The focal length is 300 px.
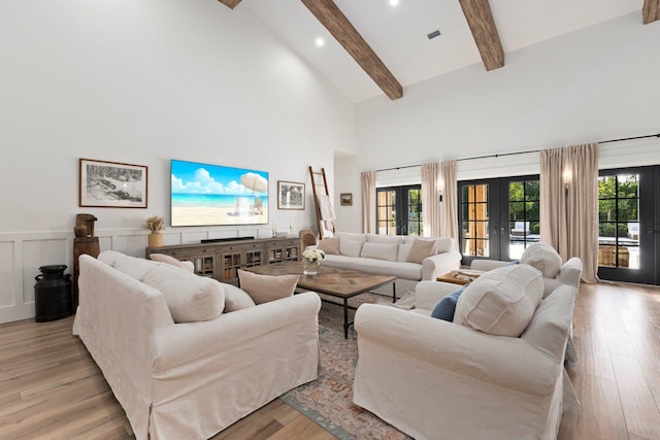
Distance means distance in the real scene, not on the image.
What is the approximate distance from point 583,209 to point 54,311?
7.56 metres

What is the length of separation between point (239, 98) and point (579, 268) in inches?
212

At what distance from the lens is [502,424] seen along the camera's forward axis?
125 centimetres

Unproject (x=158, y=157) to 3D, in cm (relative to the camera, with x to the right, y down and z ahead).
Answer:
(-255, -93, 442)

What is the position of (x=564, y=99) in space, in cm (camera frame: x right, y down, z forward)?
(405, -208, 514)

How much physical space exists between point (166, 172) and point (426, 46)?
17.0ft

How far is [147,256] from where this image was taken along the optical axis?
416 centimetres

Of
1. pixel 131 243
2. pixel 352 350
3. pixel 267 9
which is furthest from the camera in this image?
pixel 267 9

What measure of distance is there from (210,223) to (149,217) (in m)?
0.90

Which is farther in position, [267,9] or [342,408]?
[267,9]

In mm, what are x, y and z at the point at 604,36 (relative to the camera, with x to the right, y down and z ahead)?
(4409, -2945, 4785)

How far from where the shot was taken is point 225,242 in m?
4.82

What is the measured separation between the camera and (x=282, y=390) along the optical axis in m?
1.89

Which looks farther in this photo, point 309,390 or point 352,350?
point 352,350

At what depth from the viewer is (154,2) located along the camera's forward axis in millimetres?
4363

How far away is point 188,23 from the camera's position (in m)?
4.72

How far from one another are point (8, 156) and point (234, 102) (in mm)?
3084

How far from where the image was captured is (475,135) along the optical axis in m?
6.08

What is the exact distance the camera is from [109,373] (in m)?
1.97

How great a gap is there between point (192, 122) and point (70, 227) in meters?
2.22

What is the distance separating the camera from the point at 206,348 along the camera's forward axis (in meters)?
1.53

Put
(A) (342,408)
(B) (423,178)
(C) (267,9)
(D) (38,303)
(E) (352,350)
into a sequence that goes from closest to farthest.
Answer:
(A) (342,408) < (E) (352,350) < (D) (38,303) < (C) (267,9) < (B) (423,178)

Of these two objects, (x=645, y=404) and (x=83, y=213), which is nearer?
(x=645, y=404)
